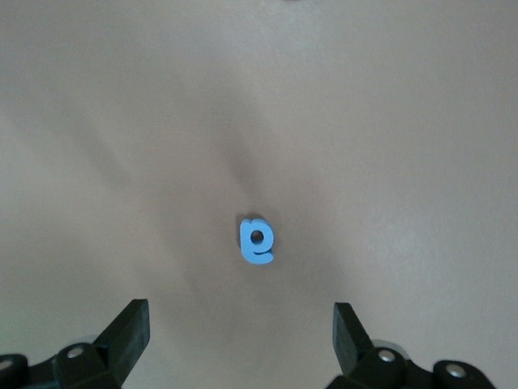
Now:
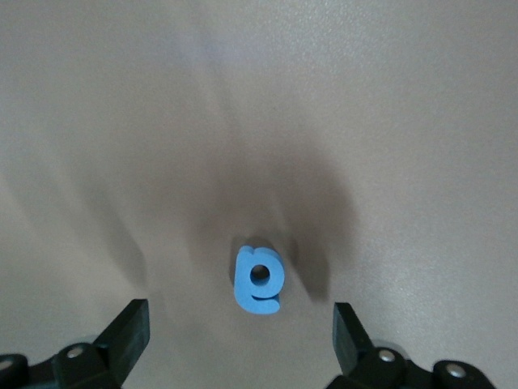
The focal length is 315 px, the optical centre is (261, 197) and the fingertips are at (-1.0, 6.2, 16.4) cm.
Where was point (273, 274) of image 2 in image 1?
[265, 235]
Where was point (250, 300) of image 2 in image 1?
[252, 255]
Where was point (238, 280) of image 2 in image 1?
[243, 242]
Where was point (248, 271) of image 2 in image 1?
[249, 236]
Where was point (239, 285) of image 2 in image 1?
[244, 246]
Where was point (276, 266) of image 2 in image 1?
[267, 229]
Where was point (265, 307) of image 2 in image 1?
[262, 259]
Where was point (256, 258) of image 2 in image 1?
[253, 225]
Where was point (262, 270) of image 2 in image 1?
[258, 234]
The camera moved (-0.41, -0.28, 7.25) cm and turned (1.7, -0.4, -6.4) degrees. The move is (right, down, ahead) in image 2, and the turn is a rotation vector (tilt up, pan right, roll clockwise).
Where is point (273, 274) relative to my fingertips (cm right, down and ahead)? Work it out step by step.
In image 1: (265, 235)
Lens distortion: small
Corrected for the turn = (265, 235) rotated by (-1.7, 0.4, 6.4) degrees = (262, 245)
Shift in y = 245 - 274 = -29 px
Pixels from centre = 245 - 197 = 48 px
Depth = (focal length · move down - pixels from centre · move ahead) / shift = (315 · (-0.28) - 48 · 7.25) / (-29) = (-88.2 - 348) / (-29) = -436.2 / (-29) = 15.0 cm
Right of the camera = (x - centre x) · depth / focal length = (273 - 261) · 15.0 / 315 = 0.6 cm
Down from the camera = (y - centre y) · depth / focal length = (274 - 197) · 15.0 / 315 = 3.7 cm
Offset = (right, down, depth) - fingertips = (0.6, 3.7, 15.0) - (-1.0, 6.2, 16.4) = (1.6, -2.5, -1.4) cm
Between the fingers? no
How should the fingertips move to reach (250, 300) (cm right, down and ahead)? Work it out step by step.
In image 1: (252, 255)
Lens distortion: small
Corrected for the turn = (252, 255) rotated by (-1.7, 0.4, 6.4) degrees = (247, 263)
Shift in y = 263 - 300 = -37 px
Pixels from centre = 263 - 197 = 66 px
Depth = (focal length · move down - pixels from centre · move ahead) / shift = (315 · (-0.28) - 66 · 7.25) / (-37) = (-88.2 - 478.5) / (-37) = -566.7 / (-37) = 15.3 cm
Right of the camera = (x - centre x) · depth / focal length = (250 - 261) · 15.3 / 315 = -0.5 cm
Down from the camera = (y - centre y) · depth / focal length = (300 - 197) · 15.3 / 315 = 5.0 cm
Offset = (right, down, depth) - fingertips = (-0.5, 5.0, 15.3) - (-1.0, 6.2, 16.4) = (0.5, -1.2, -1.1) cm
Between the fingers? maybe
